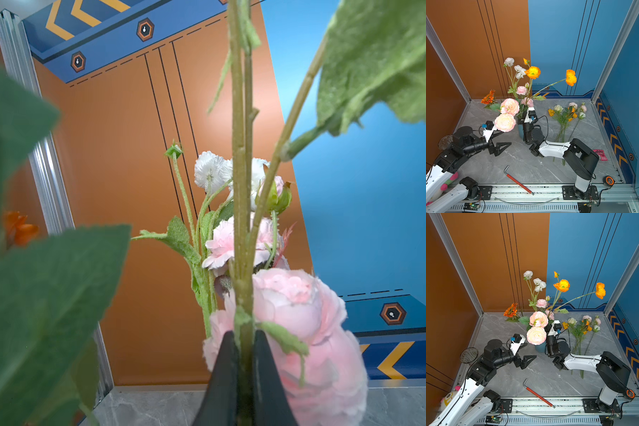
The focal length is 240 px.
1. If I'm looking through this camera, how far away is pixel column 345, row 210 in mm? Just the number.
451
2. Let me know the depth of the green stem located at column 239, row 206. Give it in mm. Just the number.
84
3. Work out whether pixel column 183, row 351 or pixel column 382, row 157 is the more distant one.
pixel column 183, row 351
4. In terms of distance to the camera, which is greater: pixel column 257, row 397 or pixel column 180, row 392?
pixel column 180, row 392
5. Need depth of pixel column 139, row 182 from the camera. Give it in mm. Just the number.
617
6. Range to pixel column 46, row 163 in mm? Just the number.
686
